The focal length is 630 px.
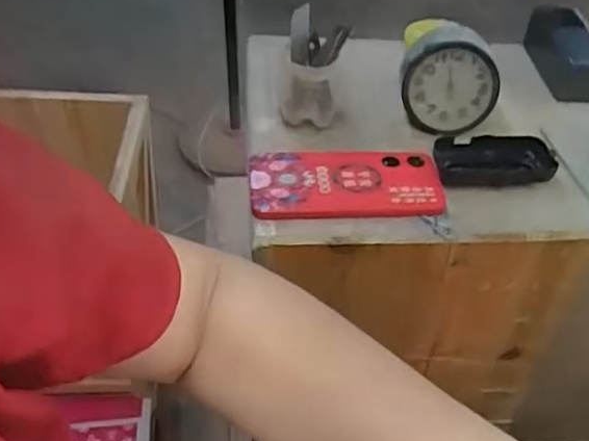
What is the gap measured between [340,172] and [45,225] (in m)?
0.373

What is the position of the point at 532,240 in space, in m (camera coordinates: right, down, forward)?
(0.198, 0.017, 0.507)

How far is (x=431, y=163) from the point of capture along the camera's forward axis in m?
0.575

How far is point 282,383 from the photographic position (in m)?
0.308

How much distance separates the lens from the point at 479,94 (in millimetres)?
619

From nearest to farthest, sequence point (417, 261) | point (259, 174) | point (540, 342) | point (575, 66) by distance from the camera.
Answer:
point (417, 261) < point (259, 174) < point (540, 342) < point (575, 66)

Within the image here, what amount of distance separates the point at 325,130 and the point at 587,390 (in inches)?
16.98

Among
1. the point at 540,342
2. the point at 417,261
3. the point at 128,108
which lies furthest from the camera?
the point at 128,108

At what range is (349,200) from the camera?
1.783ft

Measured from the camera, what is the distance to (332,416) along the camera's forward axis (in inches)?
11.84

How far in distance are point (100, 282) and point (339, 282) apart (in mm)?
301

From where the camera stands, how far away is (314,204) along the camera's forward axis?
540mm

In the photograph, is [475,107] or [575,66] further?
[575,66]

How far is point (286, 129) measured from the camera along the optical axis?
2.076 feet

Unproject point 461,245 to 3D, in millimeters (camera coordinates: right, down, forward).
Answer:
(137, 21, 504)

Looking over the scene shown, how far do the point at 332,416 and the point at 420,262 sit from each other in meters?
0.228

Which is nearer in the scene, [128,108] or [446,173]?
[446,173]

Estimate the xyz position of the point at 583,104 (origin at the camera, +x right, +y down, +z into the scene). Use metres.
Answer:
(0.316, -0.127, 0.670)

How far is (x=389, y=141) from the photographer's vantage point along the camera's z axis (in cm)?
63.2

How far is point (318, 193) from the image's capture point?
0.549m

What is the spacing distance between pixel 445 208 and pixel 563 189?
11.7 cm

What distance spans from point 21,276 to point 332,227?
1.109 feet

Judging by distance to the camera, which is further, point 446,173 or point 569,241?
point 446,173
